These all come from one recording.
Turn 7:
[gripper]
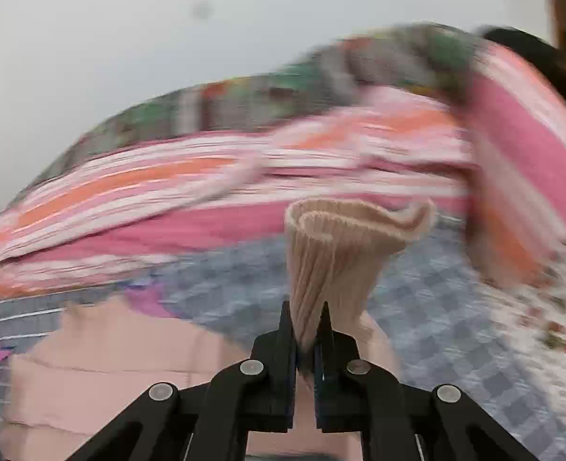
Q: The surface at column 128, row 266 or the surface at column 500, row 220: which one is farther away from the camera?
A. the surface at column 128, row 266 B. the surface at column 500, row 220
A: A
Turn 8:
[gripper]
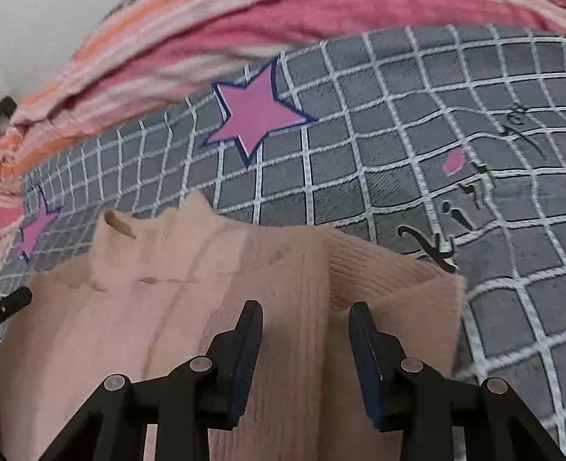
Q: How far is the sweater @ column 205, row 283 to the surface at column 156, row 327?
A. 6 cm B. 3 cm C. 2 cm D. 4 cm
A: D
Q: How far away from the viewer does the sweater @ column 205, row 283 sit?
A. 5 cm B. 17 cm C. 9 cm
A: B
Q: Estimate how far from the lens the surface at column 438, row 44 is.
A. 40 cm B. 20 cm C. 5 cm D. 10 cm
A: B
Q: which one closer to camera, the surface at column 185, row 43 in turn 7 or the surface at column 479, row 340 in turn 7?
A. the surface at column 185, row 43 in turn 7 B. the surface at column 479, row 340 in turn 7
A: B
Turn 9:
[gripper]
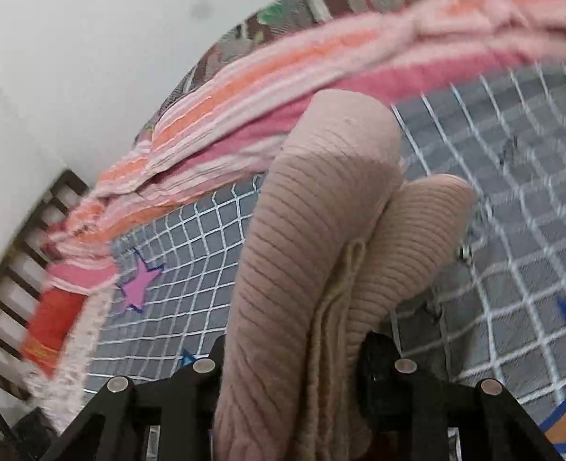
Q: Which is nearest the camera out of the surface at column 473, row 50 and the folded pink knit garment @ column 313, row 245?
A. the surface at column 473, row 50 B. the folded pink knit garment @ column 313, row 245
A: B
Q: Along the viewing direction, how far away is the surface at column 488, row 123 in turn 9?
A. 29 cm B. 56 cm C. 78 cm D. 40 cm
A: A
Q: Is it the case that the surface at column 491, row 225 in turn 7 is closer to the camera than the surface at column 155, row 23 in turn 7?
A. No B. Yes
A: B
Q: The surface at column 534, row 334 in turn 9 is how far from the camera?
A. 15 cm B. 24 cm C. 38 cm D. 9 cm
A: A
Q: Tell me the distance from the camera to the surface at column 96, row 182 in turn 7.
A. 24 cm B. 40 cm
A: B
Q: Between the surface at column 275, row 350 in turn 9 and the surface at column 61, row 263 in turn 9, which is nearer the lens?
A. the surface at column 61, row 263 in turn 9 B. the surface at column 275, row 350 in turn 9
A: B
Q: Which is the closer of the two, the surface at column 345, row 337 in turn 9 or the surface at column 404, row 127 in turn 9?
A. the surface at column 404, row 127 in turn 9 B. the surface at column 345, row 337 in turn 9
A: B
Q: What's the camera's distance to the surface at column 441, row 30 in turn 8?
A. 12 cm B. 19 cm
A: B
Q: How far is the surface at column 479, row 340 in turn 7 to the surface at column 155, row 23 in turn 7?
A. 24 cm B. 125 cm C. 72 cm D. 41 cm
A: C
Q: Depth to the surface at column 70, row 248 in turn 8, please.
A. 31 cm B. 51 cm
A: A
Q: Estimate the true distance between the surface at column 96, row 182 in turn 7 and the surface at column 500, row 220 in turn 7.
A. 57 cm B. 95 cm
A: A
